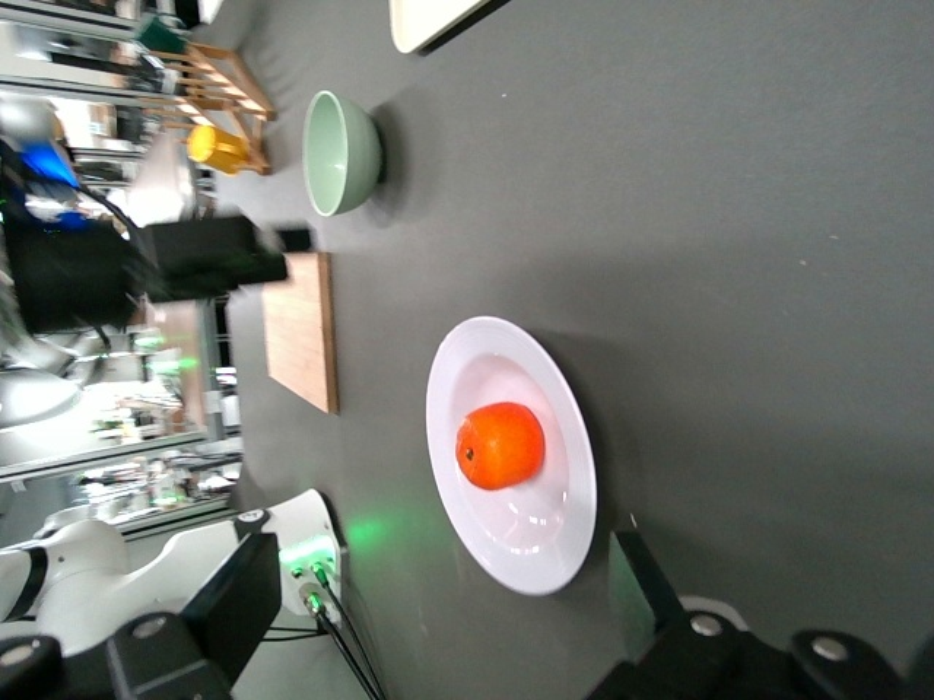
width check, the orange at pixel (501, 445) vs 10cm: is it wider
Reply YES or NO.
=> NO
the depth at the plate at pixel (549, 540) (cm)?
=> That's 42.4cm.
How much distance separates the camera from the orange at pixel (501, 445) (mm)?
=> I'd estimate 420mm.
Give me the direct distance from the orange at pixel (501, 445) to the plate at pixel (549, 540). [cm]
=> They're about 8.1cm apart.
